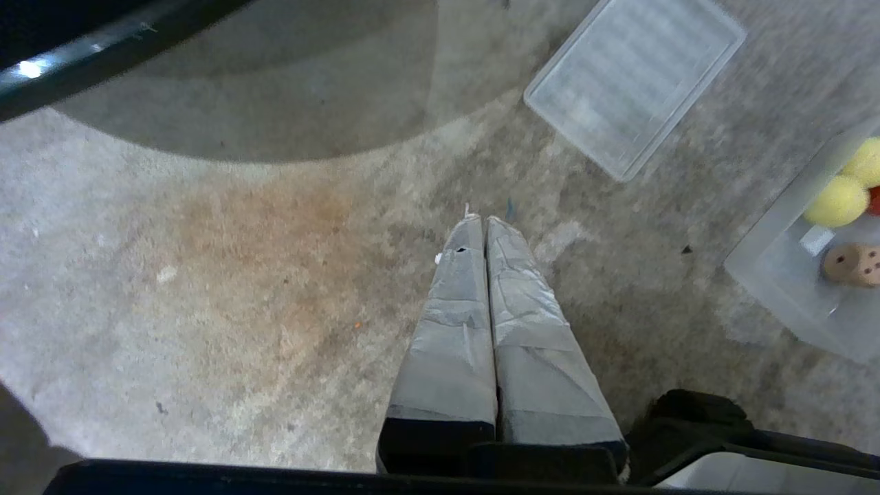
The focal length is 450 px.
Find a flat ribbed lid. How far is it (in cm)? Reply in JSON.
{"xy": [636, 83], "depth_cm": 60.0}
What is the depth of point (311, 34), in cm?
59.0
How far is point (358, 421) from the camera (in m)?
0.580
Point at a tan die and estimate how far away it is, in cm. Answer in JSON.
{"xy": [852, 265], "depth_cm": 56.1}
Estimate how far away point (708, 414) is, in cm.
48.4
